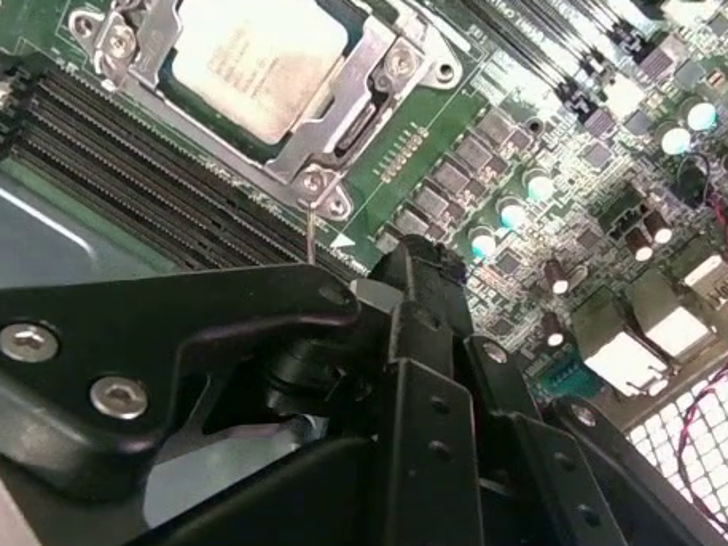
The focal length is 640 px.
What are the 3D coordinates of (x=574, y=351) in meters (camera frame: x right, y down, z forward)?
(0.079, 0.029, 0.233)

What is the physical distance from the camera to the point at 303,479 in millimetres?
75

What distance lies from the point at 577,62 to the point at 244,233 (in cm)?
12.0

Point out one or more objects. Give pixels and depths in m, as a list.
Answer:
- cpu cover (351, 109): 0.193 m

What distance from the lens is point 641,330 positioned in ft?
0.666

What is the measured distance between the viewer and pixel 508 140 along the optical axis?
19.8 centimetres

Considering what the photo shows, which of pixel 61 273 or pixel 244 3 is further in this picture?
pixel 61 273

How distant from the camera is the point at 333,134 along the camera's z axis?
198 mm

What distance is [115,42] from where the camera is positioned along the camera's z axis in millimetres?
191

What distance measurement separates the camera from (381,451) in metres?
0.080

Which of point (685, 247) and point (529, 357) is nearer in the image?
point (685, 247)

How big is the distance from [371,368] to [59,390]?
0.057 meters

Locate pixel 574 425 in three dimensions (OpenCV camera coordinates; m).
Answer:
(0.038, 0.027, 0.111)

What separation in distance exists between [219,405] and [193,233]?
133 mm

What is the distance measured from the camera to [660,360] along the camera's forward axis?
200 mm

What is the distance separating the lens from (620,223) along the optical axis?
0.199 m

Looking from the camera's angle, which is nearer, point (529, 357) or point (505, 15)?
point (505, 15)

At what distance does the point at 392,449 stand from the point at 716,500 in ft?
0.432
